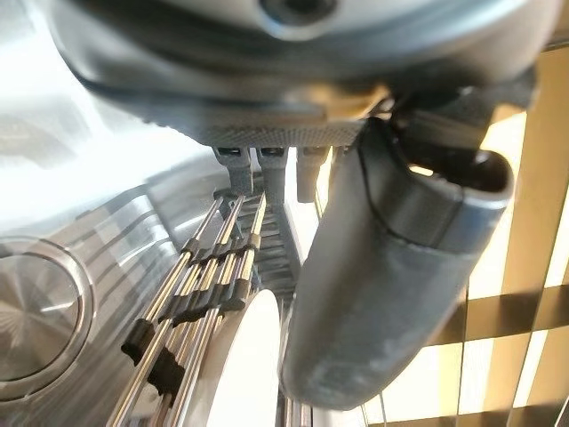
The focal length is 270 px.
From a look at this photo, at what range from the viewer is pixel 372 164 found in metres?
0.057

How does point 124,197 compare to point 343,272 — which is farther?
point 124,197

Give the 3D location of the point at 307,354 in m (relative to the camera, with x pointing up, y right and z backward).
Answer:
(-0.039, 0.003, -0.081)

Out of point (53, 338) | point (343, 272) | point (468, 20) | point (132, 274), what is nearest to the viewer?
point (468, 20)

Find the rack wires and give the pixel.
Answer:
(204, 294)

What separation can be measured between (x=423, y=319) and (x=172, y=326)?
0.596 feet

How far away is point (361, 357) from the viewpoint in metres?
0.076

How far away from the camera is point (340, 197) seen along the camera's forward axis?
0.206ft

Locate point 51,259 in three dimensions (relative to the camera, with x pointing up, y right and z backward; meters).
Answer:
(-0.037, -0.259, -0.286)

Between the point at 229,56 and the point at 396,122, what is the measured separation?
0.114 ft

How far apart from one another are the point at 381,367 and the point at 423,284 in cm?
3.3

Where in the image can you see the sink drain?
(31, 310)

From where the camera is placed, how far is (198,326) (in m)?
0.184

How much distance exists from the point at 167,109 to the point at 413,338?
8.2 centimetres

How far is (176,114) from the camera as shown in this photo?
0.205 feet

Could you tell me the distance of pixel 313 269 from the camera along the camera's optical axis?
0.075 m

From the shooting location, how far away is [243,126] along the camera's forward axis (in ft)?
0.230

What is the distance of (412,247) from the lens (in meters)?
0.056

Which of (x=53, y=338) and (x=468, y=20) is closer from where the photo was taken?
(x=468, y=20)
